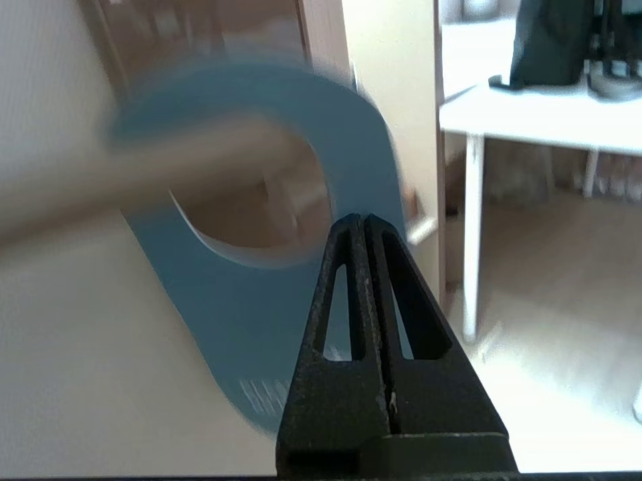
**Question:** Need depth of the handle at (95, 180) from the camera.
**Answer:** About 5.5 in.

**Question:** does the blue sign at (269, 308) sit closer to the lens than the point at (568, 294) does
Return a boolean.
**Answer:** True

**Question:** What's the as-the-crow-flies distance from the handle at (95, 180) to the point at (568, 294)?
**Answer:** About 60.2 in.

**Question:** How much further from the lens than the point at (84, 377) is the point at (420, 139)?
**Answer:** About 30.6 in.

